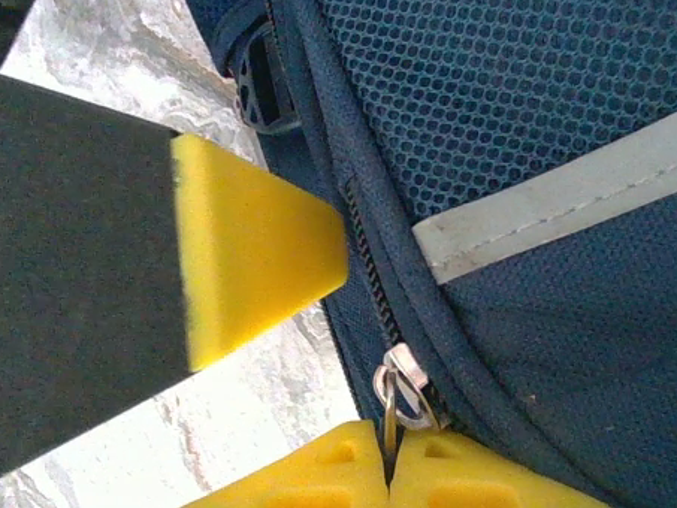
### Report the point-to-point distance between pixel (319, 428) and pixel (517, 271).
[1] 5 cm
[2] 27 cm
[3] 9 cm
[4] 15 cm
4

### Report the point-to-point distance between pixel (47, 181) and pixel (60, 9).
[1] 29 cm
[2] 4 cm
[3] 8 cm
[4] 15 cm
1

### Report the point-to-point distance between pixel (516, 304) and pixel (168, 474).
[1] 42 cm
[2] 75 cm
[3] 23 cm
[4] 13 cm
3

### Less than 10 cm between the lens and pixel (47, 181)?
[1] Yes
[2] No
1

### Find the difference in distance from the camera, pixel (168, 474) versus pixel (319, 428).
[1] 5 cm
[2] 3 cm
1

